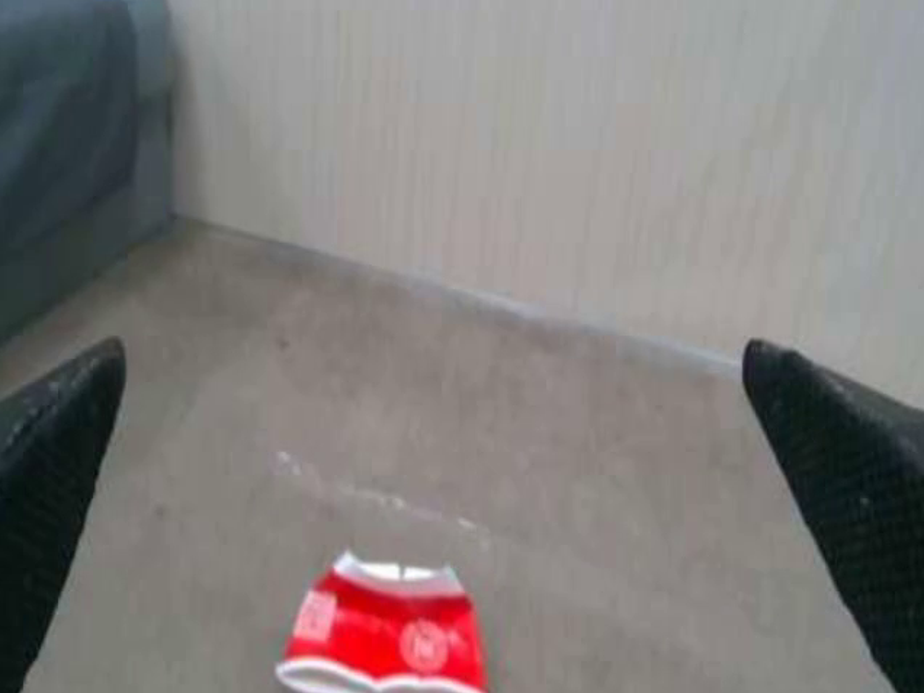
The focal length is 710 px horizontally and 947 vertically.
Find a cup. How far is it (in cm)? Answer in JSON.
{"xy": [388, 638], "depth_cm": 58.5}
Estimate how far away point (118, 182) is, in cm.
104.7
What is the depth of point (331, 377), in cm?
91.6
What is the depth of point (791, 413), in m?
0.109
